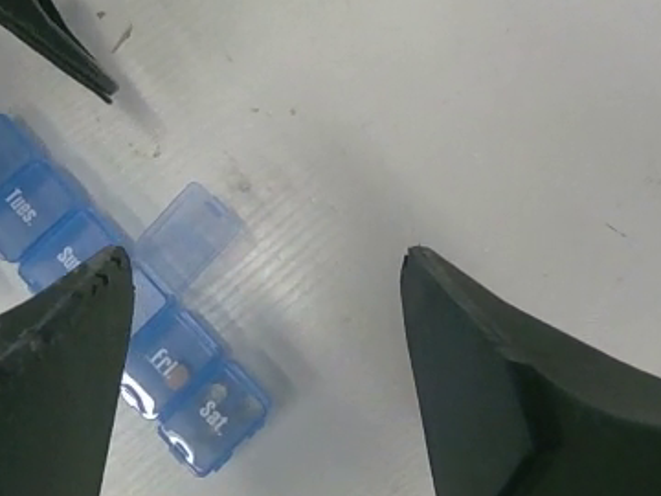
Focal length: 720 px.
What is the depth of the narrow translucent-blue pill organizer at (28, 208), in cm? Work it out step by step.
Physical span ≈ 16.5 cm
Edges: (11, 117), (269, 409)
Span in pixels = √((269 - 11)² + (409 - 117)²) = 390 px
Distance = focal length × physical span / span in pixels = 720 × 16.5 / 390 = 30.5 cm
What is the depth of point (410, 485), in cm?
28.4
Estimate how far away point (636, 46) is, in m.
0.31
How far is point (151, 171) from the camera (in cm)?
31.5
